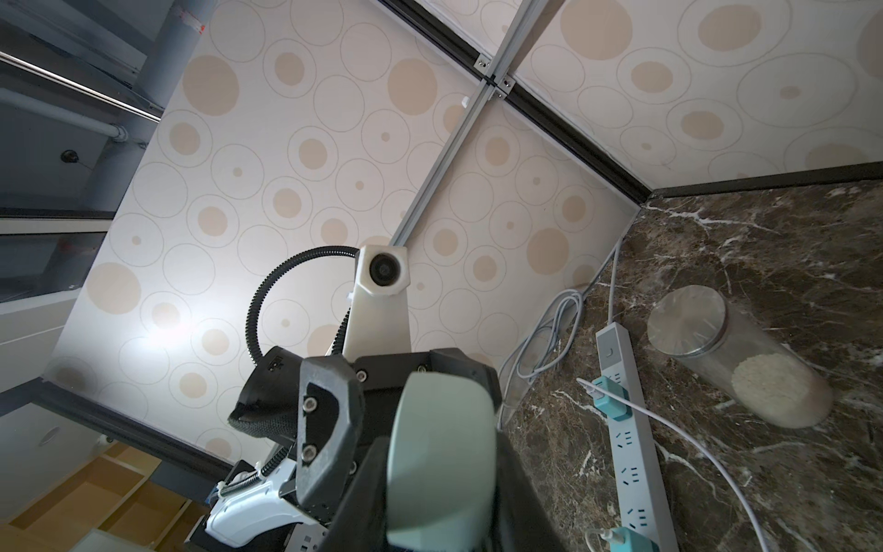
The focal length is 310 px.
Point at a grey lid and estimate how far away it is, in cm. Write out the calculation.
Pixel: (688, 319)
Opposite edges: (686, 286), (686, 355)
Size in the image = 355 − 286 = 69 px
Physical size ≈ 6.5 cm
Distance = focal length × physical size / size in the image = 310 × 6.5 / 69 = 29.2 cm
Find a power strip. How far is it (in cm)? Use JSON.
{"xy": [645, 514], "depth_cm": 34.9}
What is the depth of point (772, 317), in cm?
36.2
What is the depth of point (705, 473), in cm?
34.5
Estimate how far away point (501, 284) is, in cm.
74.4
